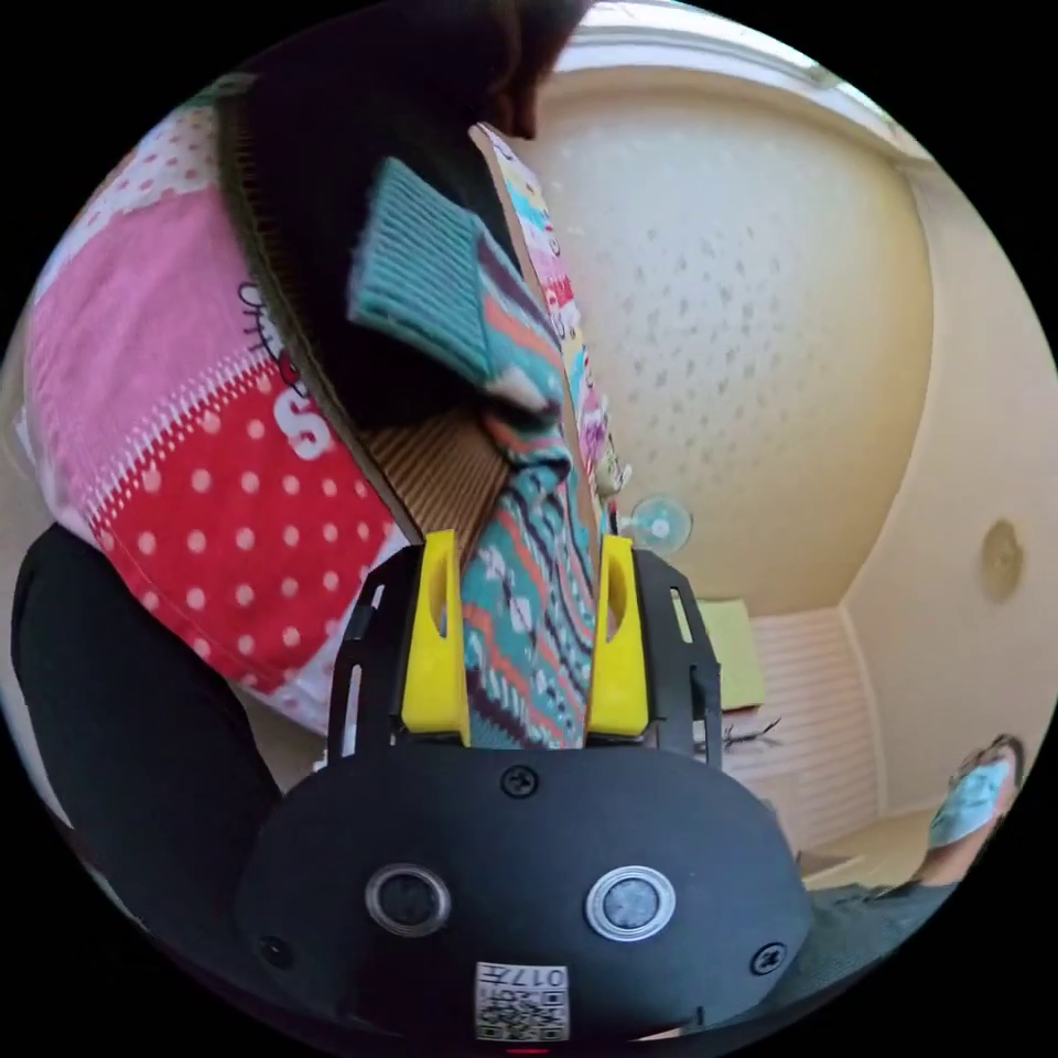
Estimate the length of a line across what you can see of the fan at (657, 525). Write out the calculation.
True size ≈ 34.4 cm
Edges: (637, 505), (680, 548)
Size in the image = sqrt((680 - 637)^2 + (548 - 505)^2) = 61 px
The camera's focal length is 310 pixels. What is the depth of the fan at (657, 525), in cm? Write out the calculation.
Depth = focal length * true size / size in the image = 310 * 34.4 / 61 = 174.8 cm
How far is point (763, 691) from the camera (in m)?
1.722
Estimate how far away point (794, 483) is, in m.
1.516
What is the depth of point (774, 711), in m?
1.752
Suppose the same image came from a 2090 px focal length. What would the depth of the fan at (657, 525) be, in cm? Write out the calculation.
Depth = focal length * true size / size in the image = 2090 * 34.4 / 61 = 1178.6 cm
